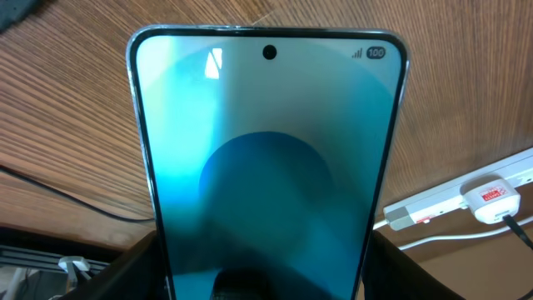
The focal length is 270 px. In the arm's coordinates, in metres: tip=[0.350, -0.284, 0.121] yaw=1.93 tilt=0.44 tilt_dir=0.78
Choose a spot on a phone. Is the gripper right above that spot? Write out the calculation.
Phone: at (267, 102)
Where the gripper would land: (264, 246)
Error right in the image ≈ 0.004 m
Error up in the image ≈ 0.050 m
Image right, in the arm's axes = (cos(yaw), sin(yaw)) = (cos(1.93), sin(1.93)) = (-0.352, 0.936)
Image up, in the arm's axes = (-sin(yaw), cos(yaw)) = (-0.936, -0.352)
Move = error right × image right + error up × image up = 0.004 × (-0.352, 0.936) + 0.050 × (-0.936, -0.352) = (-0.048, -0.014) m
New position = tip + move = (0.350, -0.284) + (-0.048, -0.014) = (0.302, -0.298) m
Distance to move = √((-0.048)² + (-0.014)²) = 0.050 m
Lined up (within 0.02 m)? 0.050 ≥ 0.02, so no
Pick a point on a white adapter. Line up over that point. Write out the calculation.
White adapter: at (493, 199)
Where the gripper would land: (264, 246)
Error right in the image ≈ 0.286 m
Error up in the image ≈ -0.176 m (measured in the arm's xy plane; from this camera angle, the point appears above the landing spot)
Image right, in the arm's axes = (cos(yaw), sin(yaw)) = (cos(1.93), sin(1.93)) = (-0.352, 0.936)
Image up, in the arm's axes = (-sin(yaw), cos(yaw)) = (-0.936, -0.352)
Move = error right × image right + error up × image up = 0.286 × (-0.352, 0.936) + (-0.176) × (-0.936, -0.352) = (0.064, 0.330) m
New position = tip + move = (0.350, -0.284) + (0.064, 0.330) = (0.414, 0.046) m
Distance to move = √(0.064² + 0.330²) = 0.336 m
Lined up before moving (within 0.02 m)? 0.336 ≥ 0.02, so no
